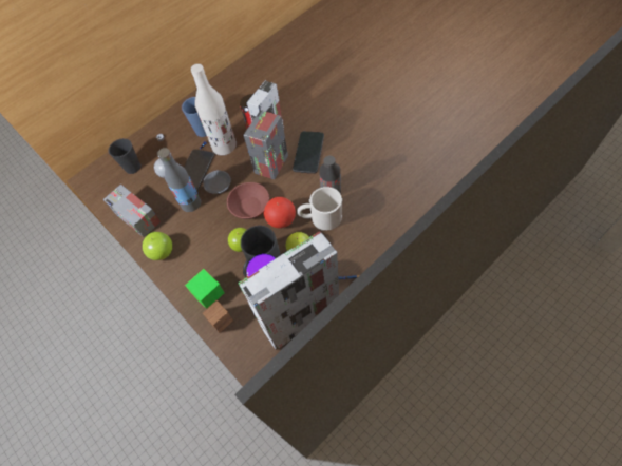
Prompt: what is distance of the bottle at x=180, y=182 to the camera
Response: 1.21m

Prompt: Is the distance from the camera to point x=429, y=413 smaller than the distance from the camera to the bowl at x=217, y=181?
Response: no

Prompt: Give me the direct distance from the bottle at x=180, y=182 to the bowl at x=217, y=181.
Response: 0.17m

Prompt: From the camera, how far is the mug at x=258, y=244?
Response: 1.24m

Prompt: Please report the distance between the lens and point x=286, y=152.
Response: 1.38m

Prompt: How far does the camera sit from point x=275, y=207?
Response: 1.22m

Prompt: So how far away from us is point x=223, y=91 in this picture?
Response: 1.56m

